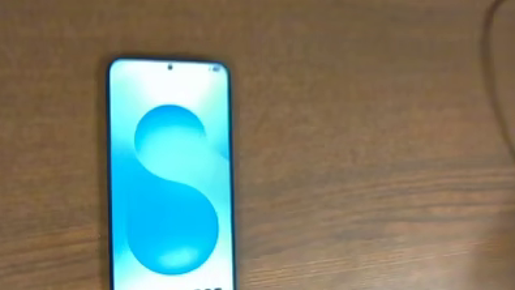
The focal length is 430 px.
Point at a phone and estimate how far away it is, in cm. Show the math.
Location: (168, 102)
Edges: (108, 191), (232, 187)
Span in the image = √((232 - 108)² + (191 - 187)²) = 124 px
Physical span ≈ 7.5 cm
Distance = focal length × physical span / span in the image = 430 × 7.5 / 124 = 26.0 cm
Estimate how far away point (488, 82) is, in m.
0.33
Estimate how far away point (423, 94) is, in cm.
31.3
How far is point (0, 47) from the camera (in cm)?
24.5
